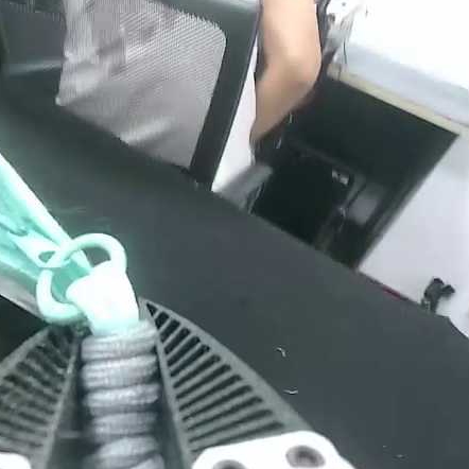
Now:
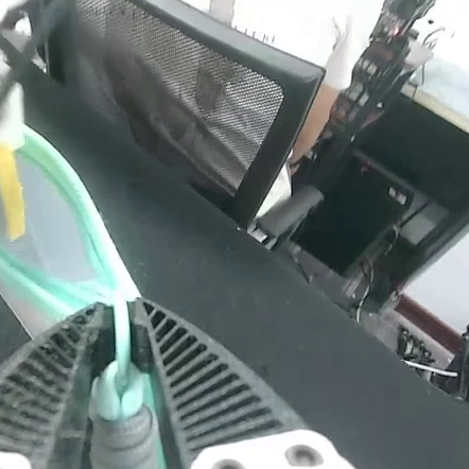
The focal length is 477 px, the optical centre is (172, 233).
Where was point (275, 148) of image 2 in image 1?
[223, 96]
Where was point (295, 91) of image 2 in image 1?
[236, 27]
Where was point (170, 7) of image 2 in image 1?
out of view
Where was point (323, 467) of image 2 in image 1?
on the gripper
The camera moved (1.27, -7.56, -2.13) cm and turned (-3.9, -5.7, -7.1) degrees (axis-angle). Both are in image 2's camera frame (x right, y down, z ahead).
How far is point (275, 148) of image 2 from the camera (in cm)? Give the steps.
Match in image 1: (223, 96)
Lens distortion: small
With the camera's turn undone = (223, 96) rotated by (3.9, 5.7, 7.1) degrees = (293, 68)
Parallax in y = 68 − 148 = -80 px
Pixels from centre = 68 − 233 = -165 px
Depth = (focal length × move down − pixels from centre × move ahead) ÷ parallax = (477 × (-7.56) − (-165) × (-2.13)) ÷ (-80) = (-3606.12 − 351.45) ÷ (-80) = -3957.57 ÷ (-80) = 49.5 cm
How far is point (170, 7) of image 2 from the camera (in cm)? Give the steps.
Match in image 1: out of view, so can't triangulate
Estimated depth ≈ 44.9 cm
